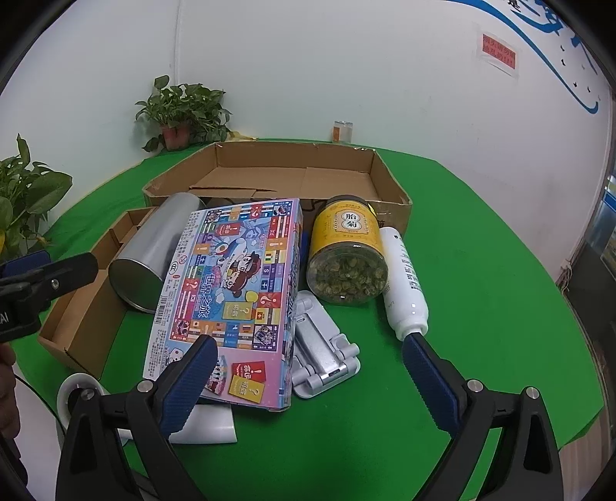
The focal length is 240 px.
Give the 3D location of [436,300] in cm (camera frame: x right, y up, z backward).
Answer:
(18.8, -4.9, -31.4)

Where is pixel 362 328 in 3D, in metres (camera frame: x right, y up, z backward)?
(0.060, -0.070, -0.258)

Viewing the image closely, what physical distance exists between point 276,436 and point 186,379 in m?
0.14

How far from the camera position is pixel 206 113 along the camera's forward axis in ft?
2.86

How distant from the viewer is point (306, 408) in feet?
0.61

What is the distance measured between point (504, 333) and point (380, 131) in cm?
105.8

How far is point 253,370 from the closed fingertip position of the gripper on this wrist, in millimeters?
64

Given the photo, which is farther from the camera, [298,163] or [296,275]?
[298,163]

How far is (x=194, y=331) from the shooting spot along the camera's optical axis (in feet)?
0.58

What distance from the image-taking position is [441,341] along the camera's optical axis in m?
0.26

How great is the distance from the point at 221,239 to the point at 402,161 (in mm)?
940

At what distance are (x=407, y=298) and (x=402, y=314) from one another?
20 mm

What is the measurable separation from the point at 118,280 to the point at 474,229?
705 mm

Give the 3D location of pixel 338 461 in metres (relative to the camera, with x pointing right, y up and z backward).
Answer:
(0.024, -0.163, -0.149)

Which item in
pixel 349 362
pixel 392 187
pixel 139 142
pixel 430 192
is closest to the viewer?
pixel 349 362

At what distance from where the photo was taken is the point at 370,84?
84.0cm

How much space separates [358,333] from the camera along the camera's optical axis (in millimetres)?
253

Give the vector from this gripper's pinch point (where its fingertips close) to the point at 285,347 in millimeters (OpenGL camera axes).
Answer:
(-19, -23, -39)

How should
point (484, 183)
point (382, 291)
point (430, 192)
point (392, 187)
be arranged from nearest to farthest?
point (382, 291) < point (392, 187) < point (430, 192) < point (484, 183)

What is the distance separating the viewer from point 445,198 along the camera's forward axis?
0.62m

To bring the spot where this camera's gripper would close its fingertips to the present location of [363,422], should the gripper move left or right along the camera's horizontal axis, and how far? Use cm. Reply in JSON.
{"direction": "right", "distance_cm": 4.8}

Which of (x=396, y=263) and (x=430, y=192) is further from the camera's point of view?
(x=430, y=192)

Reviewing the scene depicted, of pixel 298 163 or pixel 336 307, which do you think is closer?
pixel 336 307

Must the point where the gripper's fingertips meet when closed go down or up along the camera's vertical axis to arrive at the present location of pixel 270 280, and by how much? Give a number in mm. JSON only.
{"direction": "up", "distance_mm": 25}

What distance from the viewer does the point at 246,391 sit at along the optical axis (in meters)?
0.15

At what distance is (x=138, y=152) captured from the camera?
81.1cm

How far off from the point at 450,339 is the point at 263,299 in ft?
0.81
